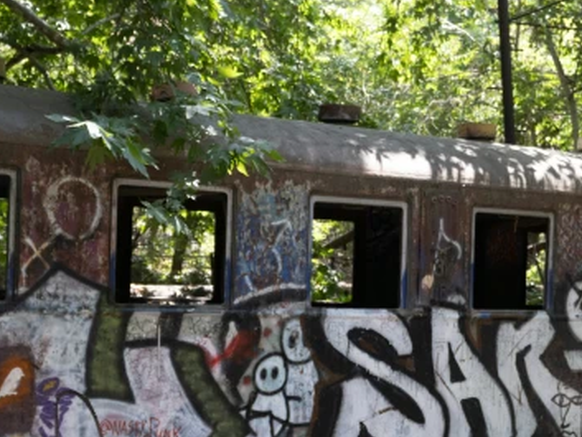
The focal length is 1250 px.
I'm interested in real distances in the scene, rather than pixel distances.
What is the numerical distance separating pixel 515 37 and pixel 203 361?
10.9 metres

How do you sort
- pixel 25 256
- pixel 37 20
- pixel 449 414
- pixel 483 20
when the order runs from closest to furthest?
pixel 25 256
pixel 449 414
pixel 37 20
pixel 483 20

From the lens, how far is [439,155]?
27.8 ft

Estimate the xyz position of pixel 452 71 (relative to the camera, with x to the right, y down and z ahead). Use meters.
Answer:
(2.29, -2.08, 17.92)

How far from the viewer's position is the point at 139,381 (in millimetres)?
6942

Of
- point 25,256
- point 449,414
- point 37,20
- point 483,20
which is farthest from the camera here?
point 483,20

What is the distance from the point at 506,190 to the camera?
8.68 metres

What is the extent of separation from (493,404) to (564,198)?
1604 millimetres

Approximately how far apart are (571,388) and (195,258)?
3.01 m

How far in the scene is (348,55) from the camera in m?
22.8

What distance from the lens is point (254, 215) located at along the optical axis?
7.49 meters

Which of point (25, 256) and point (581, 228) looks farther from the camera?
point (581, 228)

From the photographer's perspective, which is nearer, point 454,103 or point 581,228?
point 581,228

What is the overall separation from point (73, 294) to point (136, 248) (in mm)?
2974

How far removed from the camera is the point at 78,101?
23.0 ft

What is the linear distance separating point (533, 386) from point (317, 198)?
2.20m

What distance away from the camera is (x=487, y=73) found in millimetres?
17971

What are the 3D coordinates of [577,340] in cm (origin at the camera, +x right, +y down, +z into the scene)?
(206, 88, 900)

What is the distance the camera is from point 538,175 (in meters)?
8.86

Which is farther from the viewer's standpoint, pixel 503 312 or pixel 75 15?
pixel 75 15

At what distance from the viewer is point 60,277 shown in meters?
6.70

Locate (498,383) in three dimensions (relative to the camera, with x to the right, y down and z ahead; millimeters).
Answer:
(1417, 1125, 8509)

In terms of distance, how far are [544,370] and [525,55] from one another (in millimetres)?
11013
